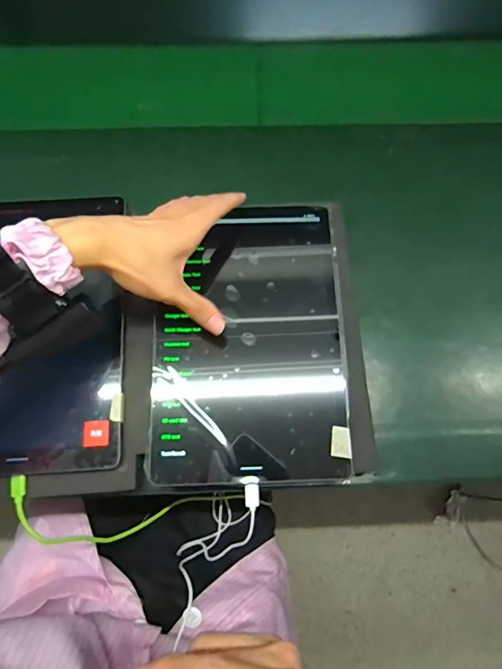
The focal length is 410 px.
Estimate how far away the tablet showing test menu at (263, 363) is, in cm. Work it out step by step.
Opposite edges: (265, 206), (263, 481)
True span: about 24.6 cm
Span in pixels = sqrt((265 - 263)^2 + (481 - 206)^2) = 275 px
Depth = focal length * true span / span in pixels = 410 * 24.6 / 275 = 36.7 cm
